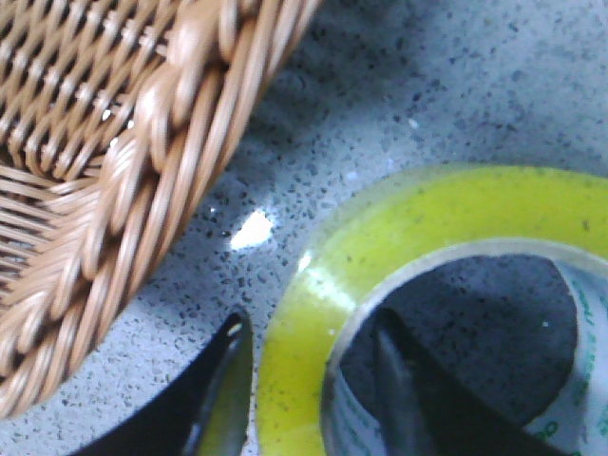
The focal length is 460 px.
depth to the tape near [313, 381] (mm) = 103
the point at [564, 55] z distance from camera (mm) = 140
the point at [106, 356] z-depth (mm) = 162
the point at [550, 292]–the tape near [313, 381] distance (mm) = 88
